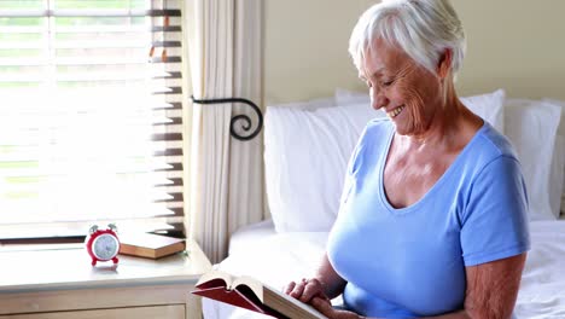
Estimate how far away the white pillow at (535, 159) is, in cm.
318.9
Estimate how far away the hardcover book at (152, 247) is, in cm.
291.0
